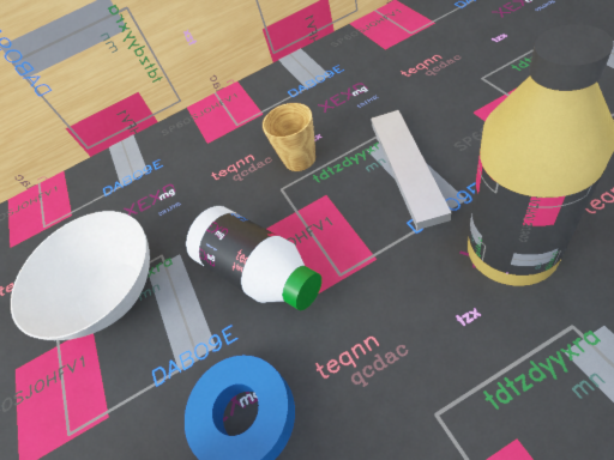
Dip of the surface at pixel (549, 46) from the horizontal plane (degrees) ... 0
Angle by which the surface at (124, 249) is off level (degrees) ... 47
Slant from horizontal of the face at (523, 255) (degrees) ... 90
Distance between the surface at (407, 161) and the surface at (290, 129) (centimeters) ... 11.7
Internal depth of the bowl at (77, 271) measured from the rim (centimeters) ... 4.2
